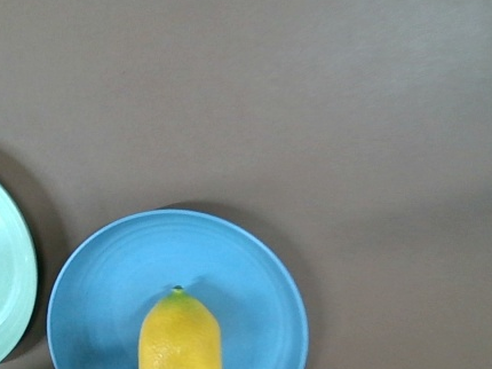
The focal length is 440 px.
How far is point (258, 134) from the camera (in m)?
0.325
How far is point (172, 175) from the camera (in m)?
0.334
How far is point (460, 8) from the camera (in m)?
0.302
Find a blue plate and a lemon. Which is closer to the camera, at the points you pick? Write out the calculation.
Blue plate: at (151, 251), depth ≈ 33.5 cm
Lemon: at (179, 345), depth ≈ 29.5 cm
Compare the depths: 29.5 < 33.5
Closer to the camera: lemon
